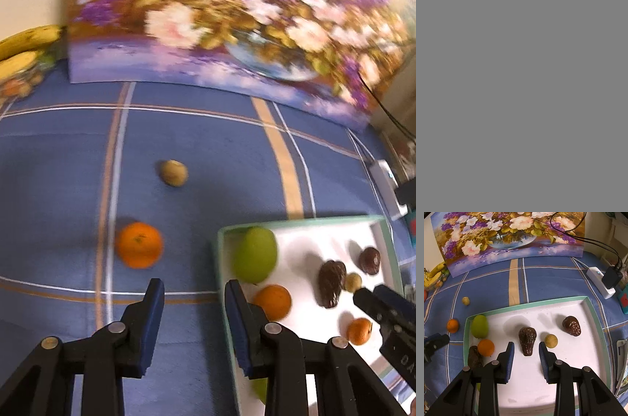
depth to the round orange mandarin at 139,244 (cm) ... 16.8
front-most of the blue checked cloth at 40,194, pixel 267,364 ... pixel 267,364
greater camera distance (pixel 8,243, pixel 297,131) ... pixel 297,131
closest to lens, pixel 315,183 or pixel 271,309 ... pixel 271,309
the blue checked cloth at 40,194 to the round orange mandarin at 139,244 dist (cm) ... 12.5
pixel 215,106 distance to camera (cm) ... 30.2
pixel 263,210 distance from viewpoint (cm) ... 24.5
